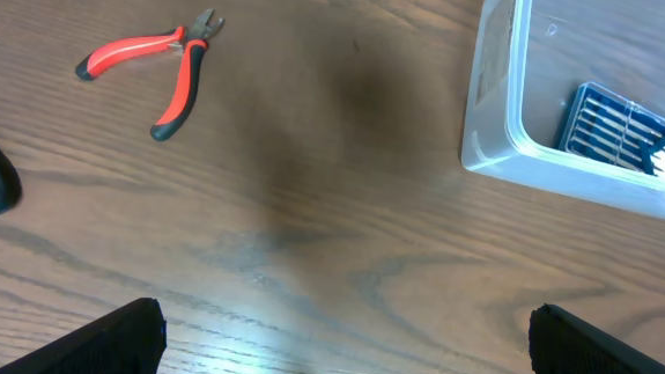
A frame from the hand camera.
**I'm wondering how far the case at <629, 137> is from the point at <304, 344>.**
approx. 31.7 cm

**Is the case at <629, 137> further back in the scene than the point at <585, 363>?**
yes

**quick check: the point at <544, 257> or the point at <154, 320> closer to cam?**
the point at <154, 320>

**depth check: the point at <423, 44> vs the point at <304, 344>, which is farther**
the point at <423, 44>

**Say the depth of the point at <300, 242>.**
approx. 27.7 cm

